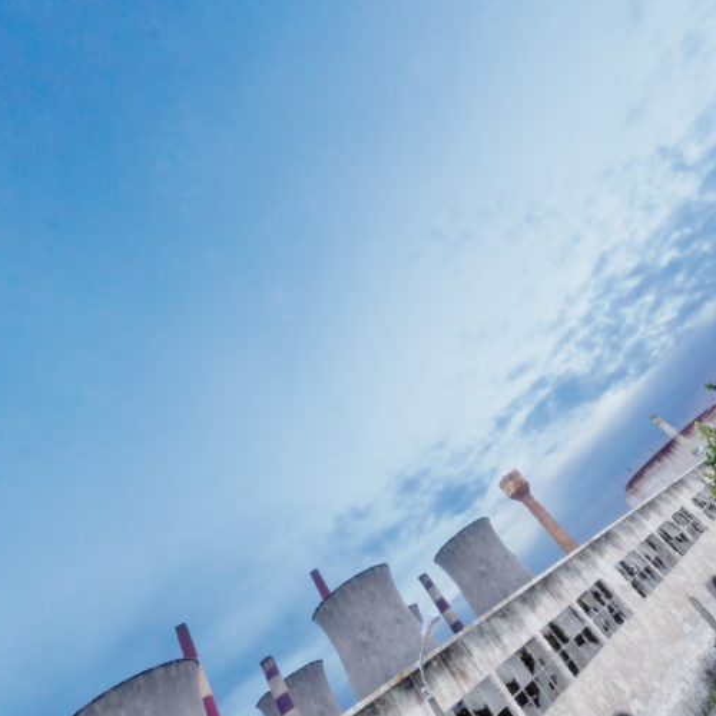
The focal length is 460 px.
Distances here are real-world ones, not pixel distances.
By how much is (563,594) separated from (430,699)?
50.1 feet

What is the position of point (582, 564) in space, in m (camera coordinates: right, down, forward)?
(14.70, 13.58, 27.69)

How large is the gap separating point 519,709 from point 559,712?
2244 mm

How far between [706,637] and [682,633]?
2133 mm

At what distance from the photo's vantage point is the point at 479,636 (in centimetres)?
2115

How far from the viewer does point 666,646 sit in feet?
80.6

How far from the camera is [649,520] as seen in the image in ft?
113

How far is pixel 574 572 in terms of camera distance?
88.4ft

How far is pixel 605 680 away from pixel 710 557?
19918mm

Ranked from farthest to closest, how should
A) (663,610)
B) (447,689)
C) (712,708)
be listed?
(663,610) → (712,708) → (447,689)

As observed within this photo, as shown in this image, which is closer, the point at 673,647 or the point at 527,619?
the point at 527,619

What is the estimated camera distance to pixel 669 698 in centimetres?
2179

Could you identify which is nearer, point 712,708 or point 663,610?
point 712,708

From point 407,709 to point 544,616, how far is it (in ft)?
33.4

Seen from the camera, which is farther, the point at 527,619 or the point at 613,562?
the point at 613,562

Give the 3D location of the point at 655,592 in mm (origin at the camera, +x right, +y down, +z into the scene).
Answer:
(20025, 15809, 27994)

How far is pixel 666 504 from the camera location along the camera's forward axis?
123ft

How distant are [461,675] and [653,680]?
479 inches

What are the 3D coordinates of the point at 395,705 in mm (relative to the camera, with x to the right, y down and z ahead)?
(1639, 14064, 17490)

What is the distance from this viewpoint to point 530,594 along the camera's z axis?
24.3m

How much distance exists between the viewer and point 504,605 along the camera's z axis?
893 inches

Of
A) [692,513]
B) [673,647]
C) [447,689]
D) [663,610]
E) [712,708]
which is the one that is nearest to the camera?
[447,689]

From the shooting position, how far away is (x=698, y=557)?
1294 inches
